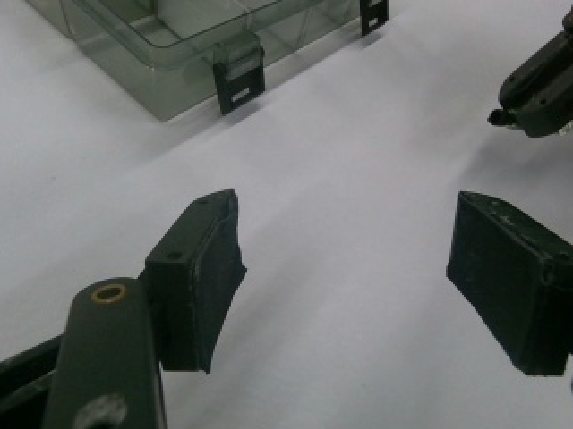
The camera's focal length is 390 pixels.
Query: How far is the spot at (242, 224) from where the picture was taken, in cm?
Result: 16.3
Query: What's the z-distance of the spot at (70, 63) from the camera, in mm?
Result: 186
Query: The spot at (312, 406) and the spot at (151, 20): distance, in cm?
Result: 20.4
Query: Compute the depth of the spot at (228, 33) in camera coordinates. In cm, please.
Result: 16.3
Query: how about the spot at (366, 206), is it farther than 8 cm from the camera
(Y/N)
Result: Y
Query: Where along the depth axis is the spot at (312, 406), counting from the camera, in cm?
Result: 13.4
